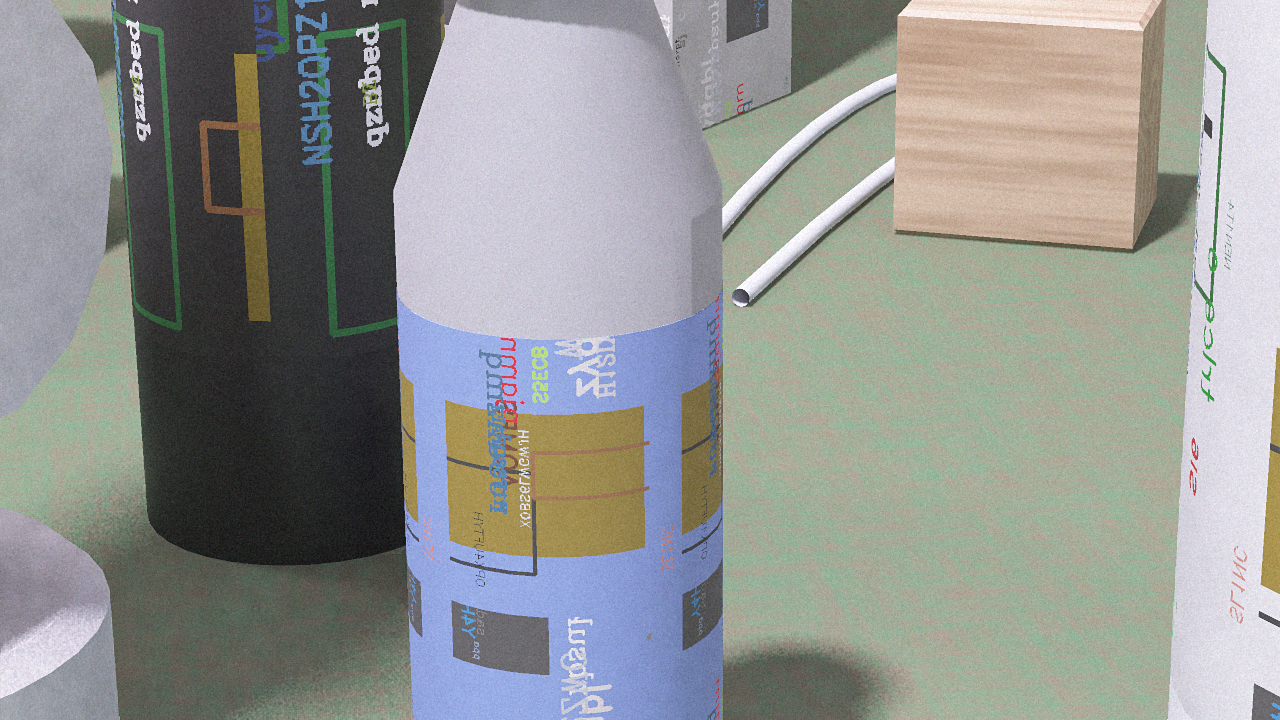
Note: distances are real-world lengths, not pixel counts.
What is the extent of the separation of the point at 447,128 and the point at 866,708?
140 mm

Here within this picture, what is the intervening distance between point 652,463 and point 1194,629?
0.078 metres

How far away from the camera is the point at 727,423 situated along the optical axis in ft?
2.048

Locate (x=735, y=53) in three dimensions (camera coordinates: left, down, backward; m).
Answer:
(-0.026, -0.084, -0.837)

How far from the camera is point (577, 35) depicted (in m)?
0.410

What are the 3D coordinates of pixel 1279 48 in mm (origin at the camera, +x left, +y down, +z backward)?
(-77, -38, -367)

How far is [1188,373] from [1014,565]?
0.499 ft

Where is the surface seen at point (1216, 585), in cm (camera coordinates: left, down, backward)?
(-7.6, 3.0, -39.8)

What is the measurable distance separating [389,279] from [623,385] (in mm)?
137

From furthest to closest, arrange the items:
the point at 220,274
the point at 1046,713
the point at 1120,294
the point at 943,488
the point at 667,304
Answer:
the point at 1120,294 → the point at 943,488 → the point at 220,274 → the point at 1046,713 → the point at 667,304

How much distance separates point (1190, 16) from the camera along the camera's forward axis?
94.9 centimetres

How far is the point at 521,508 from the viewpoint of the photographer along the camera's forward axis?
1.391ft

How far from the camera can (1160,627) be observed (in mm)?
531

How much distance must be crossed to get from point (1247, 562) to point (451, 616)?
0.115 metres

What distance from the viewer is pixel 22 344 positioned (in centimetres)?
44.1

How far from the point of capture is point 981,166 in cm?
73.0

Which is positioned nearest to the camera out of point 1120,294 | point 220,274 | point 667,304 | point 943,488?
point 667,304

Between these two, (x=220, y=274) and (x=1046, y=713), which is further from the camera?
(x=220, y=274)

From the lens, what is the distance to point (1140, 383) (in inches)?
25.36

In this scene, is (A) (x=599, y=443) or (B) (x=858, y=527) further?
(B) (x=858, y=527)

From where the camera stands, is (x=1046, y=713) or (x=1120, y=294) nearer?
(x=1046, y=713)

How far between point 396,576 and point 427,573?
0.383ft

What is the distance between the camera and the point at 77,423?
24.70 inches
